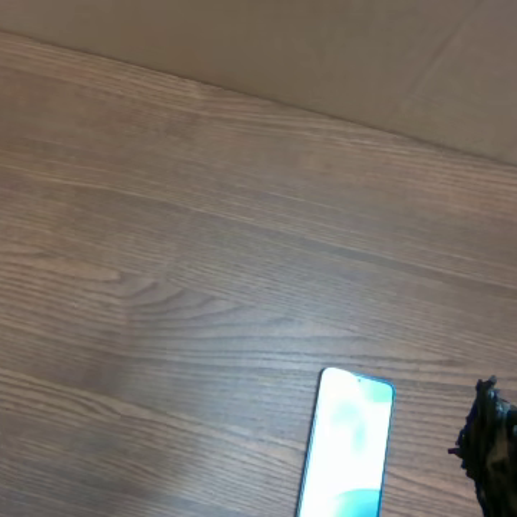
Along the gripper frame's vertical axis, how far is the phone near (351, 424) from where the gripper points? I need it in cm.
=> Down by 27.4 centimetres
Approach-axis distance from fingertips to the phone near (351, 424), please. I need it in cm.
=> ~26.8 centimetres
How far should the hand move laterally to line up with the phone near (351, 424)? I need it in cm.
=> Right by 13.5 centimetres
